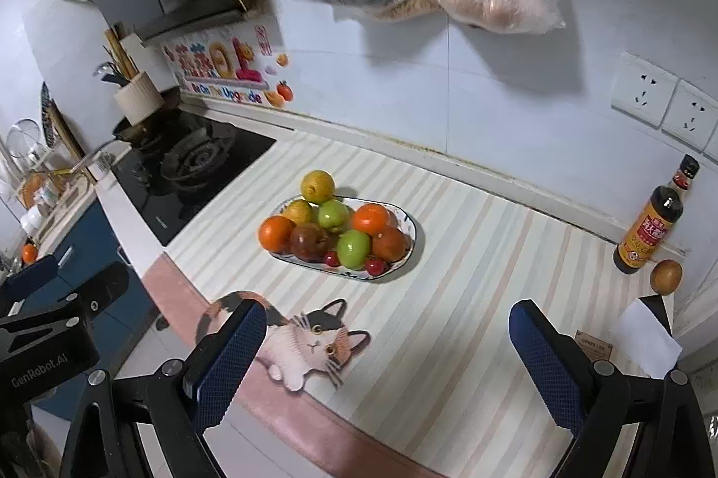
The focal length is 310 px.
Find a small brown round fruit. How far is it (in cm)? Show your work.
Position in the image: (389, 242)
Endpoints: (384, 260), (395, 228)
Span in the image = √((395 − 384)² + (260 − 228)²) = 34 px
Real span ≈ 5.3 cm
Distance = focal length × real span ÷ span in the image = 310 × 5.3 ÷ 34 = 48.3 cm
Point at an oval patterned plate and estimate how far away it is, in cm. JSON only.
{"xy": [406, 220], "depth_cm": 53.2}
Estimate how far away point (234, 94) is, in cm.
86.8
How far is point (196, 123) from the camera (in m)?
0.930
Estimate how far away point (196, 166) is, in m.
0.725
